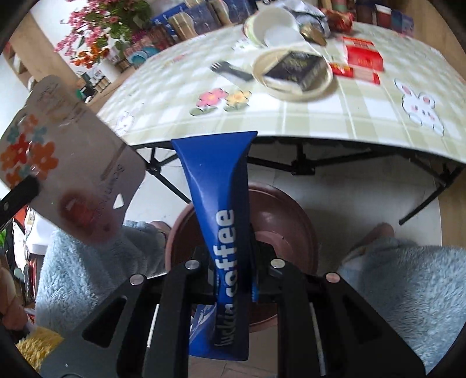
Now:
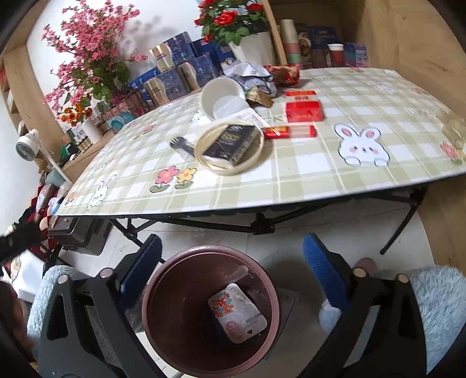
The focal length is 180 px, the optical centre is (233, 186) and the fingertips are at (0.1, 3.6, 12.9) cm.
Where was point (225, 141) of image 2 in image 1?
[290, 65]
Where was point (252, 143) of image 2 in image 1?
[320, 73]
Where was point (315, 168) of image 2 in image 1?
[384, 115]
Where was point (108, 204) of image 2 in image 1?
[135, 134]
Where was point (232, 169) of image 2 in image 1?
[300, 94]
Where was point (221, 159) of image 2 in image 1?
[290, 81]
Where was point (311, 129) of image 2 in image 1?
[375, 76]
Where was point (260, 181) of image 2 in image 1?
[330, 114]
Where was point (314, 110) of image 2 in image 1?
[375, 59]
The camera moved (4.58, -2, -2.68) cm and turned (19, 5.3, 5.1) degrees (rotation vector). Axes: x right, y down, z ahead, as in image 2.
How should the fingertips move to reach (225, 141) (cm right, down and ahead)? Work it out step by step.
In image 1: (290, 65)
Lens distortion: too large to triangulate
Estimated depth ≈ 22.1 cm
Right of the camera = (x - centre x) × depth / focal length = (225 - 233) × 22.1 / 180 = -1.0 cm
Down from the camera = (y - centre y) × depth / focal length = (141 - 186) × 22.1 / 180 = -5.5 cm
Offset = (right, down, depth) - fingertips = (-1.0, -5.5, 22.1) - (0.1, 3.6, 12.9) = (-1.1, -9.1, 9.2) cm
Is that point where the fingertips would close? no
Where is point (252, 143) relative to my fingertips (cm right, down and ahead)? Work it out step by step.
In image 1: (320, 73)
Lens distortion: too large to triangulate
Estimated depth ≈ 22.0 cm
Right of the camera ≈ 2.4 cm
Down from the camera ≈ -5.4 cm
Offset = (right, down, depth) - fingertips = (2.4, -5.4, 22.0) - (0.1, 3.6, 12.9) = (2.3, -9.0, 9.1) cm
Is that point where the fingertips would close? no
